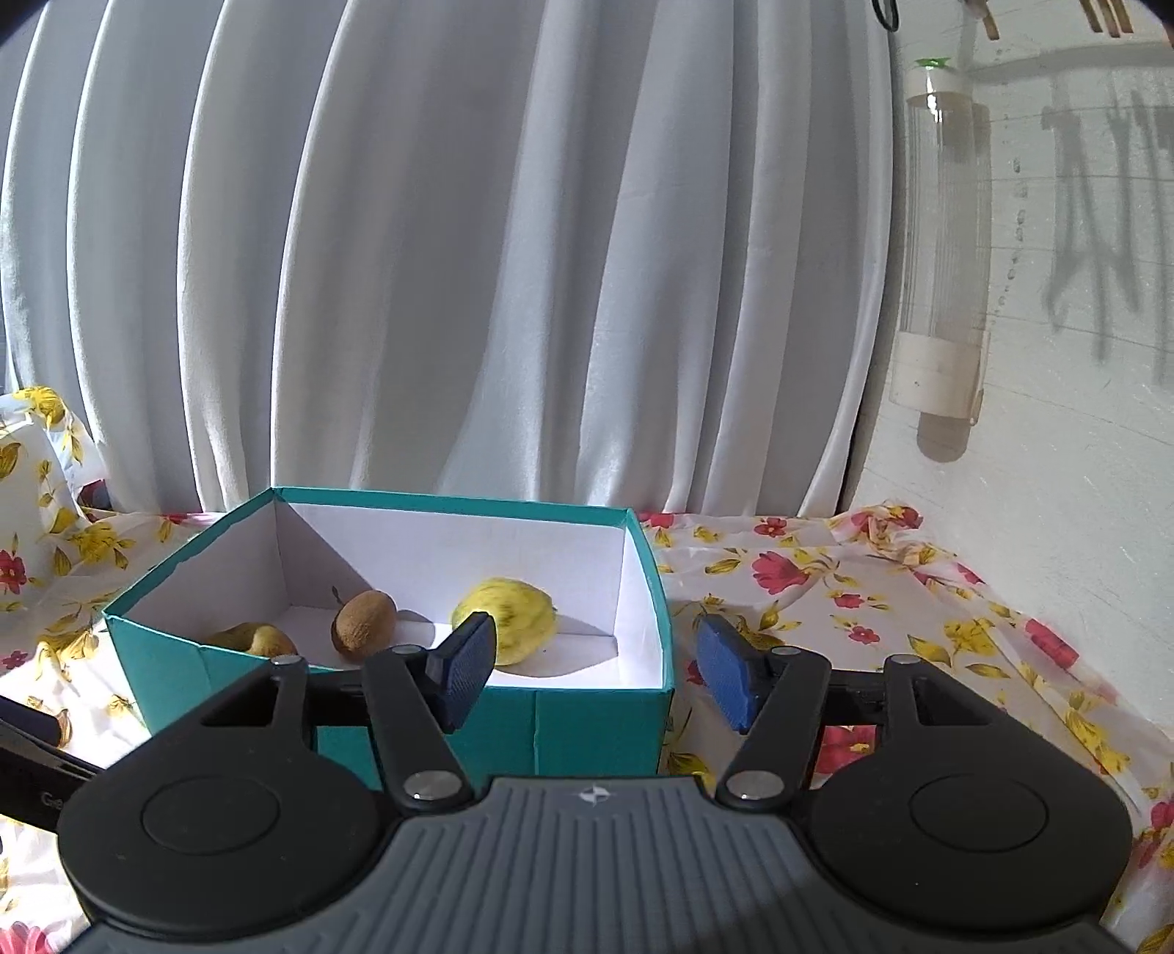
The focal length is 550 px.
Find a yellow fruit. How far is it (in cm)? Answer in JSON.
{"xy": [519, 607], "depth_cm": 35.9}
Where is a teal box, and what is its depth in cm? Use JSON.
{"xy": [585, 707], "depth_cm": 19.9}
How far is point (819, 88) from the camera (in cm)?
49.9
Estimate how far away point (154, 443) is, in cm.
50.6
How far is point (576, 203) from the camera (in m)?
0.516
